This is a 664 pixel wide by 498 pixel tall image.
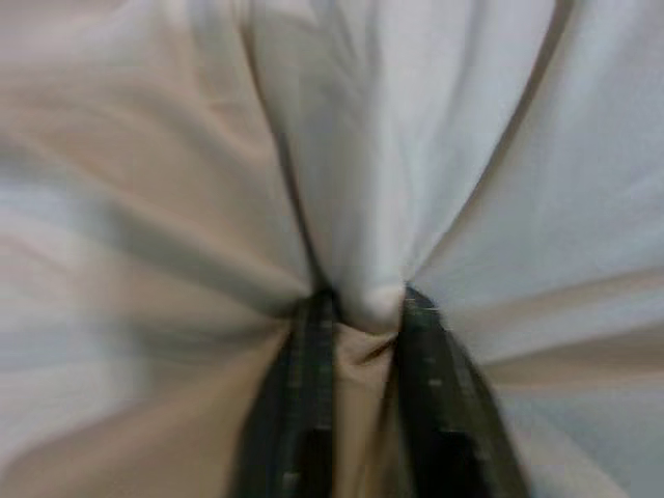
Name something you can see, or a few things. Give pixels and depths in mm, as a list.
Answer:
- fabric [363, 301]: 90 mm

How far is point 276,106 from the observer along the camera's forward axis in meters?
0.095

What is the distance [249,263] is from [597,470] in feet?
0.255

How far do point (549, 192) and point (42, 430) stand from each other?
12.3 cm

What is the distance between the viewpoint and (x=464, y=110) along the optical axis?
0.305ft

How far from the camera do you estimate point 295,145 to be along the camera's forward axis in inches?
3.72

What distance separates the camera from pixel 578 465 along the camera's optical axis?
0.077 m

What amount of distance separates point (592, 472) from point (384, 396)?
0.039m

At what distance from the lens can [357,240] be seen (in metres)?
0.092

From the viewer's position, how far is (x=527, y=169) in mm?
93

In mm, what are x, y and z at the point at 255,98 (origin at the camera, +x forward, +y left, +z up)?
(96, 19, 34)

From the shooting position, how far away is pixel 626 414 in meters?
0.083

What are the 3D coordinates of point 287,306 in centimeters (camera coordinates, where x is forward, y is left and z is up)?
(9.6, 1.1, -1.3)

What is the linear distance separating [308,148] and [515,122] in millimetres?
45

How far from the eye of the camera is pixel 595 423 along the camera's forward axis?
0.082 metres
